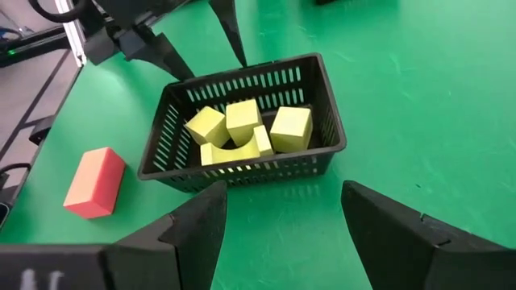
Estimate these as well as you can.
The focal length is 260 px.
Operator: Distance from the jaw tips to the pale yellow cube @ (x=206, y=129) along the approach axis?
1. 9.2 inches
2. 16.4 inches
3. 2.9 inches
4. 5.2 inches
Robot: 4. 5.2 inches
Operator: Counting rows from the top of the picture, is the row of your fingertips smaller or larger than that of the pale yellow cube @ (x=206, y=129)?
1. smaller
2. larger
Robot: 2. larger
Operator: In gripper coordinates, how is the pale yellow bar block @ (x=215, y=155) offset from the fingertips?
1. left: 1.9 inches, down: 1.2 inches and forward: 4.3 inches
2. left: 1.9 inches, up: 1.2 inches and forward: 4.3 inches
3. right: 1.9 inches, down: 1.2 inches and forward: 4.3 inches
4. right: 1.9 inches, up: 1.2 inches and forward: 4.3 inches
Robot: 1. left: 1.9 inches, down: 1.2 inches and forward: 4.3 inches
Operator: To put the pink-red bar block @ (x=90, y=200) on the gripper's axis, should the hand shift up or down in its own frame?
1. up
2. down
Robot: 2. down
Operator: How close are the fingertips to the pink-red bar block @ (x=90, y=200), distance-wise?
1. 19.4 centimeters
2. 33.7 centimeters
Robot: 1. 19.4 centimeters
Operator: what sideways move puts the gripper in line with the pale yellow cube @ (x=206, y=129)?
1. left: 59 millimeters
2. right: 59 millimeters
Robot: 1. left: 59 millimeters
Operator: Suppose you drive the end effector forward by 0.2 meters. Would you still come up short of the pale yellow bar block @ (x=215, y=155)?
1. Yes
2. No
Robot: 2. No
